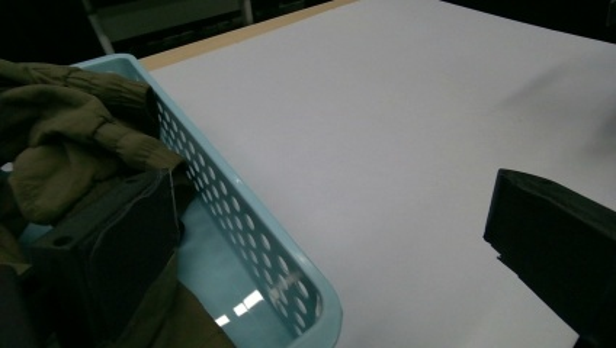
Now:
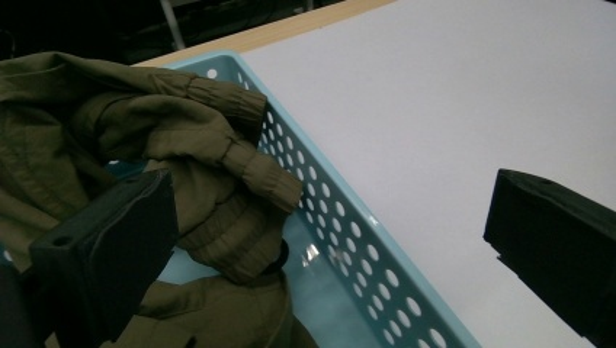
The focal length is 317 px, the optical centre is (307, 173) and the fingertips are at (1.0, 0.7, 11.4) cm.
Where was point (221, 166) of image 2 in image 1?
[94, 142]
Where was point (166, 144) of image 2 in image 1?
[42, 129]
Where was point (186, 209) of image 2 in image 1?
[64, 187]
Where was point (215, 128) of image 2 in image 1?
[88, 108]
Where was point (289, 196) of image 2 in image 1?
[162, 165]
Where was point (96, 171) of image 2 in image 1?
out of view
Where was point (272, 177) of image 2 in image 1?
[145, 149]
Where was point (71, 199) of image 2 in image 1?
out of view
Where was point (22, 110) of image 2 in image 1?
out of view
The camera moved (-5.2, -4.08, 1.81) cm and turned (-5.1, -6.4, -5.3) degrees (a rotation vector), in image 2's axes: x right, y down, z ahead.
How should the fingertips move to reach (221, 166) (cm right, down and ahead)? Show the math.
Same point in image 1: (94, 142)
Lens distortion: small
Corrected for the turn = (94, 142) rotated by (5.1, 6.4, 5.3) degrees = (144, 99)
Shift in x = 144 − 221 = -77 px
Pixels from centre = 144 − 307 = -163 px
Depth = (focal length × move right − pixels from centre × move ahead) ÷ shift = (317 × (-5.2) − (-163) × 1.81) ÷ (-77) = (-1648.4 − (-295.03)) ÷ (-77) = -1353.37 ÷ (-77) = 17.6 cm
Right of the camera = (x − centre x) × depth ÷ focal length = (221 − 307) × 17.6 ÷ 317 = -4.8 cm
Down from the camera = (y − centre y) × depth ÷ focal length = (166 − 173) × 17.6 ÷ 317 = -0.4 cm
From the fingertips = (right, down, depth) − fingertips = (-4.8, -0.4, 17.6) − (1.0, 0.7, 11.4) = (-5.8, -1.1, 6.2) cm
Between the fingers? no
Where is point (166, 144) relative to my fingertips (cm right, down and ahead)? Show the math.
Same point in image 1: (42, 129)
Lens distortion: small
Corrected for the turn = (42, 129) rotated by (5.1, 6.4, 5.3) degrees = (99, 83)
Shift in x = 99 − 166 = -67 px
Pixels from centre = 99 − 307 = -208 px
Depth = (focal length × move right − pixels from centre × move ahead) ÷ shift = (317 × (-5.2) − (-208) × 1.81) ÷ (-67) = (-1648.4 − (-376.48)) ÷ (-67) = -1271.92 ÷ (-67) = 19.0 cm
Right of the camera = (x − centre x) × depth ÷ focal length = (166 − 307) × 19.0 ÷ 317 = -8.5 cm
Down from the camera = (y − centre y) × depth ÷ focal length = (144 − 173) × 19.0 ÷ 317 = -1.7 cm
From the fingertips = (right, down, depth) − fingertips = (-8.5, -1.7, 19.0) − (1.0, 0.7, 11.4) = (-9.5, -2.4, 7.6) cm
Between the fingers? no
